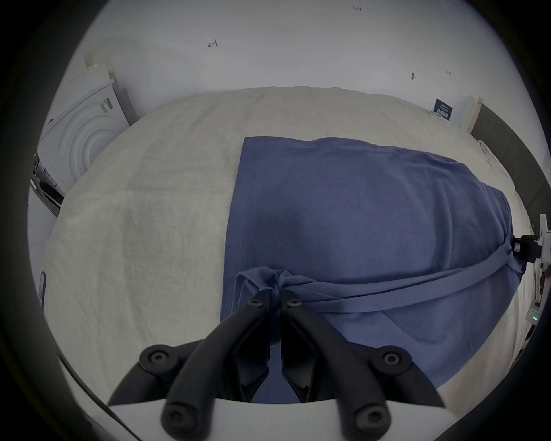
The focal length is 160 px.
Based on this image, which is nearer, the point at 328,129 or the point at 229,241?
the point at 229,241

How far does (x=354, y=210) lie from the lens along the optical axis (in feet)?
0.486

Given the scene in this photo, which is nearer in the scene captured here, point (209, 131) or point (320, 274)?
point (320, 274)

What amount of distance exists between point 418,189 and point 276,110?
31.6 centimetres

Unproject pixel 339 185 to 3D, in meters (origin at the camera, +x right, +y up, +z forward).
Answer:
(0.069, 0.039, 0.167)

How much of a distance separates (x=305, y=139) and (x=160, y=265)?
0.247 m

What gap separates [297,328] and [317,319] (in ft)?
0.039

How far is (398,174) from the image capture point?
17.5cm

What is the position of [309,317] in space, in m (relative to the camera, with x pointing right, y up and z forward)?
(0.017, -0.050, 0.073)

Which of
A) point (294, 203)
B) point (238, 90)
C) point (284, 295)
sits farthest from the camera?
point (238, 90)

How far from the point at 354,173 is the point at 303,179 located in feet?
0.215

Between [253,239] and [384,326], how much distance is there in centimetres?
13.2

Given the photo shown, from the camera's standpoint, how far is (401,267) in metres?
0.113

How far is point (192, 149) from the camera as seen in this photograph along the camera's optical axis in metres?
0.229

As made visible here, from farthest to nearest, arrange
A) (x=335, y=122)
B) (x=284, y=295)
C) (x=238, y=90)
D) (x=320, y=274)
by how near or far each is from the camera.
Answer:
(x=238, y=90)
(x=335, y=122)
(x=320, y=274)
(x=284, y=295)

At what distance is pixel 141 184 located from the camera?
0.192m

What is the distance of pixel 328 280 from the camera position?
0.380 feet

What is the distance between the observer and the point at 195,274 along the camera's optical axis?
0.124 m

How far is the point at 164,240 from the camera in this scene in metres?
0.141

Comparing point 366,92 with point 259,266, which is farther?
point 366,92

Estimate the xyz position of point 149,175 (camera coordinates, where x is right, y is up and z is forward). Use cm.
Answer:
(-20.2, 7.3, 20.2)

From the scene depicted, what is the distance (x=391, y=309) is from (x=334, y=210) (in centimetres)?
10.4

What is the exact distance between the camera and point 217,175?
186 millimetres
